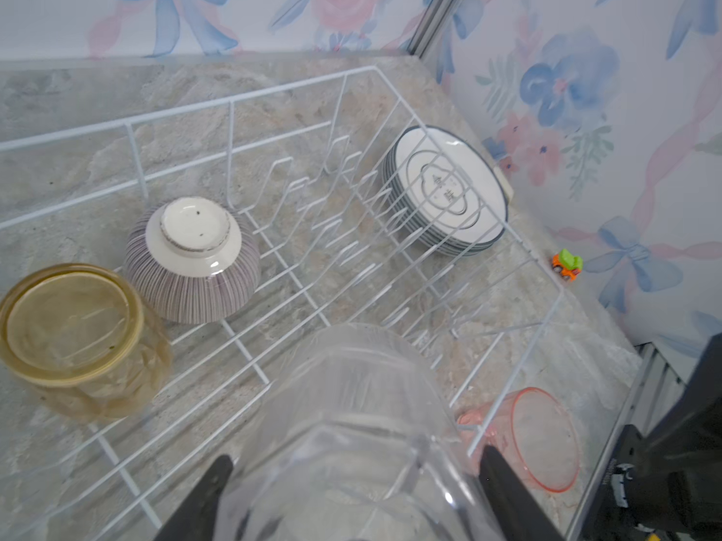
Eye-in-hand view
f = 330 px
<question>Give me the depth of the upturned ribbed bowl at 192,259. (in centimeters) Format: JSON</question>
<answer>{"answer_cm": 24.4}</answer>
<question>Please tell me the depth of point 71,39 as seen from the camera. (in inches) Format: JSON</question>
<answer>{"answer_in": 14.3}</answer>
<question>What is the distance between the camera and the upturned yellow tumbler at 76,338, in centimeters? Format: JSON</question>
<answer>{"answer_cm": 16.5}</answer>
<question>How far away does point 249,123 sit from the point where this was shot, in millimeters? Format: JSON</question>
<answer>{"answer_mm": 428}</answer>
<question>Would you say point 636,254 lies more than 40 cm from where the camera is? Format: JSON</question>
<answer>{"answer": true}</answer>
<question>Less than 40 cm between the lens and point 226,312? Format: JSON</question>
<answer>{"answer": true}</answer>
